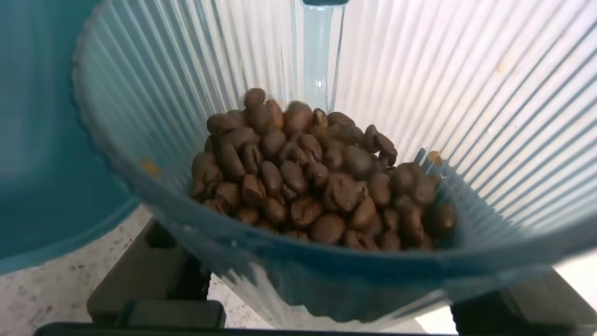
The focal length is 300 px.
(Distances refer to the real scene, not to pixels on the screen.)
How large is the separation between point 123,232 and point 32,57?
0.11 meters

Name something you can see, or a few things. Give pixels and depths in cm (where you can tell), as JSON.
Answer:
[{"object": "teal bowl", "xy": [47, 140], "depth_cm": 16.3}, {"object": "cup", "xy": [308, 140]}]

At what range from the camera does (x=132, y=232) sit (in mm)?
200

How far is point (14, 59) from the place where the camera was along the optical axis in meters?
0.16

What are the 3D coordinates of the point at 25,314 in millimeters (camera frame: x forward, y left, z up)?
(153, 138, -73)

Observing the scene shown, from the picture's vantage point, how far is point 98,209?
0.402 ft

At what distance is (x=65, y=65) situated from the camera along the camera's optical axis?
0.17 metres

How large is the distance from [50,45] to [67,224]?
11.6cm

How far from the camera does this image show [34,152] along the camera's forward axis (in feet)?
0.52

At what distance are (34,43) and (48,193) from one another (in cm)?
8.7

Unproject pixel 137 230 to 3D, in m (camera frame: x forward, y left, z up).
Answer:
(0.202, 0.106, -0.039)

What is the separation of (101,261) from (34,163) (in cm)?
6.7

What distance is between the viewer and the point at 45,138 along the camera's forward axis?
0.534 ft

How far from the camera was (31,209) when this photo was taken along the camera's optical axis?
13.4 centimetres

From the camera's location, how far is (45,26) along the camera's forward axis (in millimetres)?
165
